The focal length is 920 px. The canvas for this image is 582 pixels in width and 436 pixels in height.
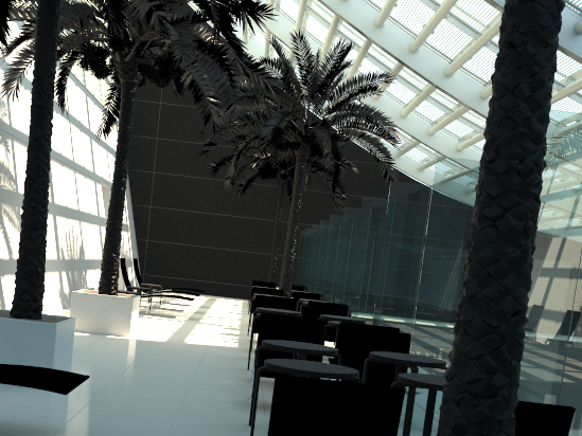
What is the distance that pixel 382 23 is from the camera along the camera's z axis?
70.8ft

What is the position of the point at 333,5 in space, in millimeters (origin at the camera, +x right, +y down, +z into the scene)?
(928, -4659, 21817)

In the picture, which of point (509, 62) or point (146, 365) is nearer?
point (509, 62)

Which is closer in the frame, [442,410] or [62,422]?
[442,410]

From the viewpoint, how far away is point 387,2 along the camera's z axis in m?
20.1

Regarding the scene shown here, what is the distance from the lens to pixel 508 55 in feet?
12.8

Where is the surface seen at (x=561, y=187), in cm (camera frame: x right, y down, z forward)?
(176, -18, 623)

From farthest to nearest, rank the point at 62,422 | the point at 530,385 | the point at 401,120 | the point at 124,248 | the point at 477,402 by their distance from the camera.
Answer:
1. the point at 124,248
2. the point at 401,120
3. the point at 62,422
4. the point at 530,385
5. the point at 477,402

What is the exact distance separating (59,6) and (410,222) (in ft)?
16.2

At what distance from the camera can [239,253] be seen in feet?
112

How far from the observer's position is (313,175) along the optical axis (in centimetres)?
3440

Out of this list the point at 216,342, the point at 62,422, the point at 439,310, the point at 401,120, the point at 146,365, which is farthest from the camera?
the point at 401,120

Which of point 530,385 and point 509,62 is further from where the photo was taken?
point 530,385

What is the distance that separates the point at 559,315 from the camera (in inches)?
244

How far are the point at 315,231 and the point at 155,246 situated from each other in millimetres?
9756

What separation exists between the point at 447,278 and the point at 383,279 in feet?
9.34

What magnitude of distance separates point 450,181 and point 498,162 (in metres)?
5.25

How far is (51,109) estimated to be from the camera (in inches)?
376

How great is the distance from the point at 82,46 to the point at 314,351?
9.71m

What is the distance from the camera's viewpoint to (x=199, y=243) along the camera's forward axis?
112 feet

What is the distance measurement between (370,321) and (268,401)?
17.1 ft

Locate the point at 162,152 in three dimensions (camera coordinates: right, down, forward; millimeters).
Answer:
(-4654, -2301, 34170)

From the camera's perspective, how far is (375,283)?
48.2 feet
